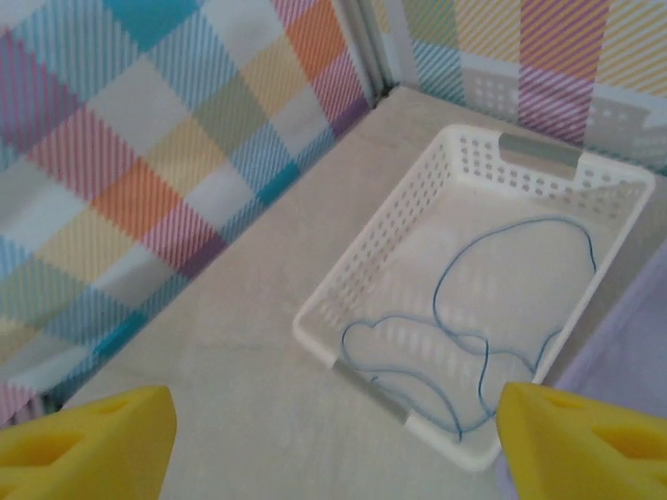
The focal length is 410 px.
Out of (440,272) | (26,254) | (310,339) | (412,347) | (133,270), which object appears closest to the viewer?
(310,339)

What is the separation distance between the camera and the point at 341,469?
39.4 centimetres

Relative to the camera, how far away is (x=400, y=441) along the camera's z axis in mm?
388

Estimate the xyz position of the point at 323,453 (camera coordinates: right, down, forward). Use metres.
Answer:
(-0.005, 0.203, 0.408)

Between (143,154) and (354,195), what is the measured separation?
283 millimetres

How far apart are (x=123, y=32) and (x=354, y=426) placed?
0.486m

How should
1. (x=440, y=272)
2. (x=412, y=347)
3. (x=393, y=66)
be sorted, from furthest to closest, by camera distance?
1. (x=393, y=66)
2. (x=440, y=272)
3. (x=412, y=347)

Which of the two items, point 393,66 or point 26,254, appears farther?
point 393,66

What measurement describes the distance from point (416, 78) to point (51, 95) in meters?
0.494

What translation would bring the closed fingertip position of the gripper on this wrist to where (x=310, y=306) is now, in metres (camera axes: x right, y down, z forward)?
(-0.020, 0.020, 0.314)

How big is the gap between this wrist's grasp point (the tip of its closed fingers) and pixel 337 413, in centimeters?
35.7

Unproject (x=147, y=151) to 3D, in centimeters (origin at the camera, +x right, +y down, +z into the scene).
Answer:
(-23.3, -12.8, 52.3)

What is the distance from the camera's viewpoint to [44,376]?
58.9cm

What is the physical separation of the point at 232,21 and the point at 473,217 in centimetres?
38.4

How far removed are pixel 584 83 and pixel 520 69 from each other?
7.6 centimetres

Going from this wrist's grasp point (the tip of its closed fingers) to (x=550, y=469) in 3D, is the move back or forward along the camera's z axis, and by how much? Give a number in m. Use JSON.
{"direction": "back", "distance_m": 0.020}

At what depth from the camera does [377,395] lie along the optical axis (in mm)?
336

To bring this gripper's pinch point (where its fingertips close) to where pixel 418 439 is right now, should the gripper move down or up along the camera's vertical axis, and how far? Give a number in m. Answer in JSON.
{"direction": "down", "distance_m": 0.142}

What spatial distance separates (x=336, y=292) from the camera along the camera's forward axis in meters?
0.433

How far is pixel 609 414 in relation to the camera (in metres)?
0.073

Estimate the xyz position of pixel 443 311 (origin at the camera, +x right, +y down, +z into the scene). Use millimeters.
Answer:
(122, 64, 435)

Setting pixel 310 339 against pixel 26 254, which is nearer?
pixel 310 339

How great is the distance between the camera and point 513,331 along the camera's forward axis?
39.8 centimetres

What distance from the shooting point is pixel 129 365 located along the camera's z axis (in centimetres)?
56.2

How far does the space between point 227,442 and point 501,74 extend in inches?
21.64

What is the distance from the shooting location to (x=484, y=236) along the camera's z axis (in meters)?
0.463

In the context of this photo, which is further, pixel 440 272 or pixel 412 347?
pixel 440 272
